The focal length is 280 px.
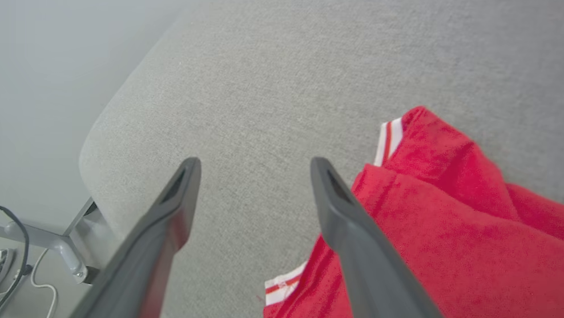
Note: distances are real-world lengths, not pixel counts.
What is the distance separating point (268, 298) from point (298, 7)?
32.3cm

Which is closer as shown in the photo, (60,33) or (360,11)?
(360,11)

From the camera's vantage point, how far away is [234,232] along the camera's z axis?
238mm

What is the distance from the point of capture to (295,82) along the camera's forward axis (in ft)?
0.907

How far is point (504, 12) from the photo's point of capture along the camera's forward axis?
22.2 cm

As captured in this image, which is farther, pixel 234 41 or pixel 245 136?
pixel 234 41

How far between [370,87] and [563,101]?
0.382 ft

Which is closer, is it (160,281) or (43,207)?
(160,281)

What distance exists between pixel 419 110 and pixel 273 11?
27.3 cm

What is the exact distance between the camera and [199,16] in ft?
1.562

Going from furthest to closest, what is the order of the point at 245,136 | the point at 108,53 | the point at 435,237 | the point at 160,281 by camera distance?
the point at 108,53 > the point at 245,136 > the point at 435,237 > the point at 160,281

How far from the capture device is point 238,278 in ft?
0.726

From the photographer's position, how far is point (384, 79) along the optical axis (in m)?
0.236

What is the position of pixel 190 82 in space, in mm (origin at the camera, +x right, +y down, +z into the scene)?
(-126, -106, 370)

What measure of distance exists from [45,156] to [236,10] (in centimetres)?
76.3

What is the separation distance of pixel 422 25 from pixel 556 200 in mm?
167

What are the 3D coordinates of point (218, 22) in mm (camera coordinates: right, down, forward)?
(-99, -213, 422)

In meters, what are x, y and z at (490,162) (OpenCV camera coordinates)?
(0.114, 0.002, 0.163)

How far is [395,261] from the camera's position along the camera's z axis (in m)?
0.070

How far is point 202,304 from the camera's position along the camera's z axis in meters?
0.233

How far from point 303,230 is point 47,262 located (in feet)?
4.110

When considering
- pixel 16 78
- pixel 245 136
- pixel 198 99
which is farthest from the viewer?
pixel 16 78

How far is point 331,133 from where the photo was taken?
0.762 feet
